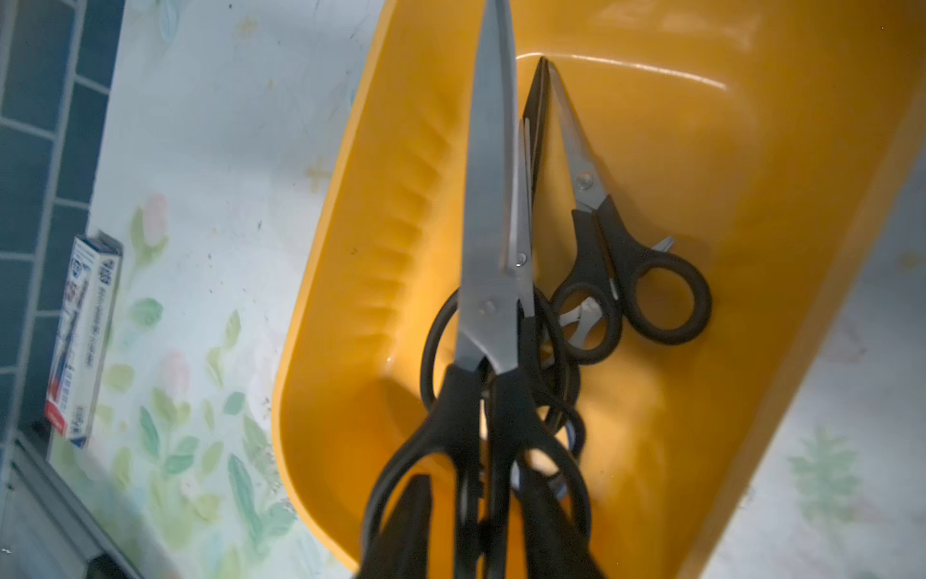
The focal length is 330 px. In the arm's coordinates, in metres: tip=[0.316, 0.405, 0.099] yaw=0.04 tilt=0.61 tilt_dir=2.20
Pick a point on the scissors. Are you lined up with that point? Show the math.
Scissors: pixel (609, 248)
Where the gripper would land, going straight down: (467, 482)
Offset right in the picture ≈ 0.041 m
Offset up in the picture ≈ 0.074 m
Picture right, in the arm's axes = (cos(yaw), sin(yaw)) = (cos(0.04), sin(0.04)) = (0.999, 0.040)
Picture up, in the arm's axes = (-sin(yaw), cos(yaw)) = (-0.040, 0.999)
Move = offset right * picture right + offset up * picture up = 0.041 * (0.999, 0.040) + 0.074 * (-0.040, 0.999) = (0.038, 0.076) m
Goal = tip + move = (0.316, 0.405) + (0.038, 0.076) = (0.354, 0.481) m
Length of the move = sqrt(0.038^2 + 0.076^2) = 0.085 m
Lined up (within 0.02 m)? 0.085 >= 0.02, so no
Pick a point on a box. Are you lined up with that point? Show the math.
Box: pixel (94, 256)
Where the gripper would land, going straight down: (467, 482)
Offset right in the picture ≈ -0.383 m
Offset up in the picture ≈ 0.088 m
Picture right, in the arm's axes = (cos(yaw), sin(yaw)) = (cos(0.04), sin(0.04)) = (0.999, 0.040)
Picture up, in the arm's axes = (-sin(yaw), cos(yaw)) = (-0.040, 0.999)
Move = offset right * picture right + offset up * picture up = -0.383 * (0.999, 0.040) + 0.088 * (-0.040, 0.999) = (-0.386, 0.073) m
Goal = tip + move = (0.316, 0.405) + (-0.386, 0.073) = (-0.070, 0.478) m
Length of the move = sqrt((-0.386)^2 + 0.073^2) = 0.393 m
Lined up (within 0.02 m)? 0.393 >= 0.02, so no
